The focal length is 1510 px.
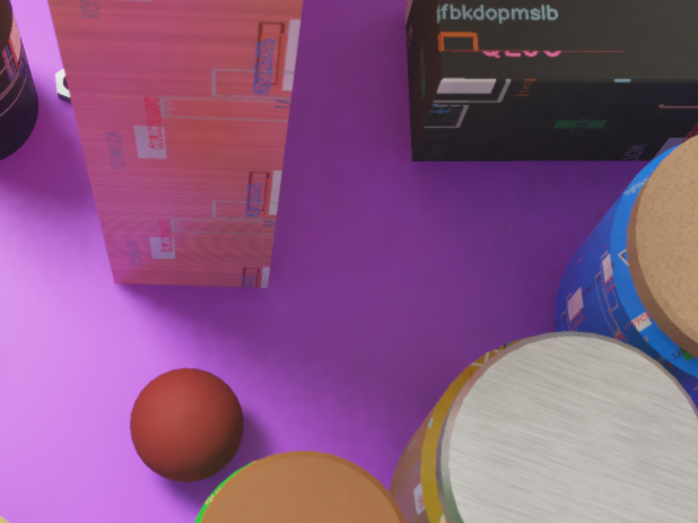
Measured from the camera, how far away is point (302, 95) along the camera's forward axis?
575mm

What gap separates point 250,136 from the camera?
40.5 centimetres

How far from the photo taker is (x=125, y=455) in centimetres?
53.1

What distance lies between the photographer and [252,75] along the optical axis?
36.6cm

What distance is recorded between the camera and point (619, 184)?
1.890 feet

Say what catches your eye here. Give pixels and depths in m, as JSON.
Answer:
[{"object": "jar", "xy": [557, 471], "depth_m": 0.426}, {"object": "ball", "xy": [186, 425], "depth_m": 0.497}]

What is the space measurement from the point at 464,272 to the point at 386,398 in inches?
2.21

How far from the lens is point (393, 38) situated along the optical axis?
1.920ft

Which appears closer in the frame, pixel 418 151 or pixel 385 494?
pixel 385 494

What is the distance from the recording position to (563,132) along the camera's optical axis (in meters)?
0.547

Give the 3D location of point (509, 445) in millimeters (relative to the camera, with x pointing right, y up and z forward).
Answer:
(45, -52, 427)

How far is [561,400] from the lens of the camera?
0.432 m

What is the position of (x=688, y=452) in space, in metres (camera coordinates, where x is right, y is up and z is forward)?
(0.097, -0.054, 0.431)

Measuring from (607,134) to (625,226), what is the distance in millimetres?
84

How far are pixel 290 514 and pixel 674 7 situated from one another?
0.230 meters

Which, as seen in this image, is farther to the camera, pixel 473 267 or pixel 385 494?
pixel 473 267

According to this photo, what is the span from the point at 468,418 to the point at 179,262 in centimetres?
13.8
